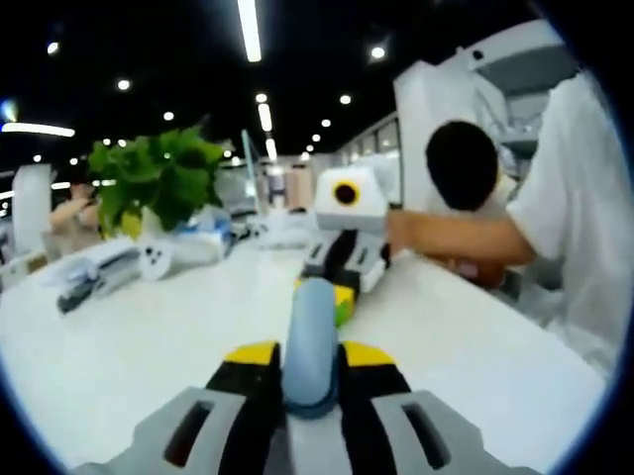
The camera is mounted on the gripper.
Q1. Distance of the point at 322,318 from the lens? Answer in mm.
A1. Approximately 90 mm

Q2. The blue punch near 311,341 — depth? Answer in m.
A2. Approximately 0.082 m

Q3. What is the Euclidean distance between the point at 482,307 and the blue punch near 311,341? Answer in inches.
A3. Approximately 7.4 in

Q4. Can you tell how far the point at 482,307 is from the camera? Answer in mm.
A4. Approximately 158 mm

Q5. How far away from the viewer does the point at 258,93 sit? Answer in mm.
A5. Approximately 2899 mm

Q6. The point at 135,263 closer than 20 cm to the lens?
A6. No

